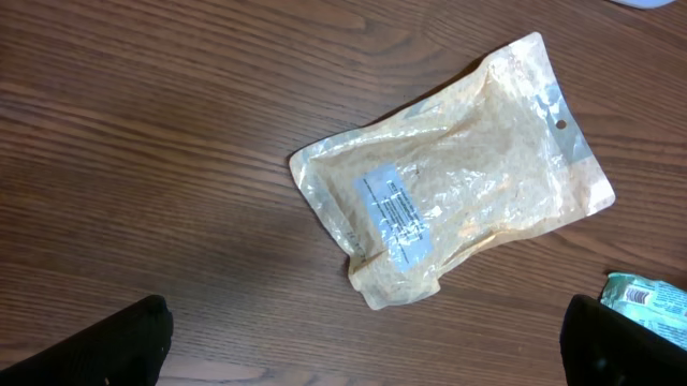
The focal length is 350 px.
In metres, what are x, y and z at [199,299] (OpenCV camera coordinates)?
(-0.108, 0.078, 0.257)

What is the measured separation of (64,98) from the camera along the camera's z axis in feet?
0.754

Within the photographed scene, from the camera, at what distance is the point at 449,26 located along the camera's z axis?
287 millimetres

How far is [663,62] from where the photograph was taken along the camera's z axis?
1.108 ft

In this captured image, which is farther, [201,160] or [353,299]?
[353,299]

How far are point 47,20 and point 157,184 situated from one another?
124 mm

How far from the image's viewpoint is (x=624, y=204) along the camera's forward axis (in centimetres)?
33.8

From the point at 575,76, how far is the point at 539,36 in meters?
0.069

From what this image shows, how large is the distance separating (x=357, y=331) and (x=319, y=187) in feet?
0.407

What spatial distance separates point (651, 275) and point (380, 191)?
12.32 inches

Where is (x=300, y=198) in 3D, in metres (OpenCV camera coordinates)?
(-0.035, 0.003, 0.269)

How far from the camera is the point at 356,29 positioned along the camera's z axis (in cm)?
27.0

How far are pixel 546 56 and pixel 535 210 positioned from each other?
127 mm

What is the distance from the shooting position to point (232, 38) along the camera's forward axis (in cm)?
25.0

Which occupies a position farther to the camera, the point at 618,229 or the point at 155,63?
the point at 618,229

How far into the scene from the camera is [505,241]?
289mm

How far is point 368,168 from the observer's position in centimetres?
25.7

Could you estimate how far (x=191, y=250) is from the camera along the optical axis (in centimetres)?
25.4

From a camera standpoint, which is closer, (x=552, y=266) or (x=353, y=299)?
(x=353, y=299)

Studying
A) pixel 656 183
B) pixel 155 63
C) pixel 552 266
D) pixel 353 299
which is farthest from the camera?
pixel 656 183

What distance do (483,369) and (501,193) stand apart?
0.544 ft

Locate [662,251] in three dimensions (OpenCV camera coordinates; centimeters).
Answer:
(32.4, 5.8, 35.2)

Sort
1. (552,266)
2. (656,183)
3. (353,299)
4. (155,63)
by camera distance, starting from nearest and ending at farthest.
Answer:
1. (155,63)
2. (353,299)
3. (552,266)
4. (656,183)
